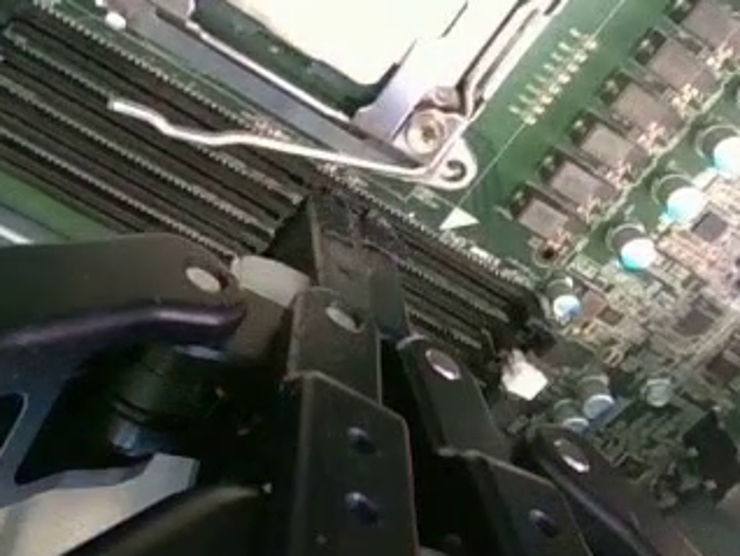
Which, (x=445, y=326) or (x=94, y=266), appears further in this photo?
(x=445, y=326)

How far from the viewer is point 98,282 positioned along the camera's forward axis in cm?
9.8

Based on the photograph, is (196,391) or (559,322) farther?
(559,322)

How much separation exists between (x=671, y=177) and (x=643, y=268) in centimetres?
2.4

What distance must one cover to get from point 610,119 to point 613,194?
0.74 inches

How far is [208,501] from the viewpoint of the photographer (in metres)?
0.08

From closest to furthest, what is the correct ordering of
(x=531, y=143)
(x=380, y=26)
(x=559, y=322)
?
1. (x=380, y=26)
2. (x=531, y=143)
3. (x=559, y=322)

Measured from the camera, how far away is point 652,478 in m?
0.26

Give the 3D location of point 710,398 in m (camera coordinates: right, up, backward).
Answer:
(0.088, -0.032, -0.248)

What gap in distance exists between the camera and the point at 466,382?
0.12m

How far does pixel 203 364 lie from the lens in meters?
0.11

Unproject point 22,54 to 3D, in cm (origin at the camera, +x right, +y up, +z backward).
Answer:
(-7.2, 4.6, -18.6)

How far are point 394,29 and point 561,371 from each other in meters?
0.10

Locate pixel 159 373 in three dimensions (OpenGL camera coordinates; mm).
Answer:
(-24, -11, -104)

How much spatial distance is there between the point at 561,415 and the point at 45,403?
172mm

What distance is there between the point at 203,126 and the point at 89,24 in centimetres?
3.2

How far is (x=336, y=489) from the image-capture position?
8.3cm

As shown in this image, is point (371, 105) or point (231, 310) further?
point (371, 105)

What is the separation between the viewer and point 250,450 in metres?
0.10

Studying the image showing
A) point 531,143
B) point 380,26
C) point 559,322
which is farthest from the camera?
point 559,322

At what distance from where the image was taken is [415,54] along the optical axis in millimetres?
190

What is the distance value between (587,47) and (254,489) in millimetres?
142

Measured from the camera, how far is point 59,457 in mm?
100
